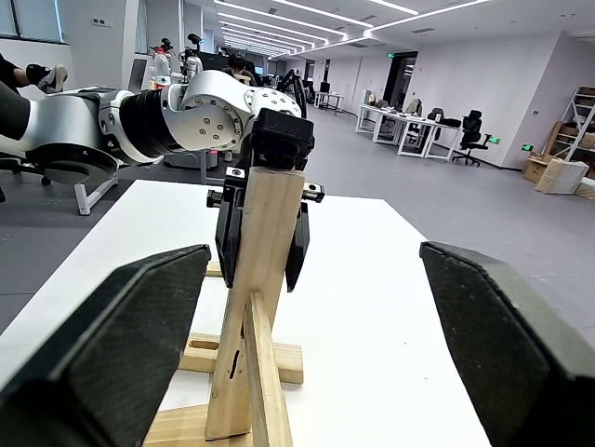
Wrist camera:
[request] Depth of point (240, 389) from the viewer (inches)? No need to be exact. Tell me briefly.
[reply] Depth: 9 inches.
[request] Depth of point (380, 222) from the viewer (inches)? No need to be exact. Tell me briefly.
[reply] Depth: 27 inches.
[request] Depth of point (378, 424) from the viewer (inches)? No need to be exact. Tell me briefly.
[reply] Depth: 11 inches.
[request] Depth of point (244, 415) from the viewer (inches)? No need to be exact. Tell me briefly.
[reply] Depth: 9 inches.
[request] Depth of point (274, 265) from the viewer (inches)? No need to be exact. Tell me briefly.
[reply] Depth: 8 inches.
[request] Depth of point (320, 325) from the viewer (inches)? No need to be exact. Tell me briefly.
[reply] Depth: 15 inches.
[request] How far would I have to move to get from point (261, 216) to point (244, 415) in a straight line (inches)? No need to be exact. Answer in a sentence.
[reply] It comes to 7 inches.
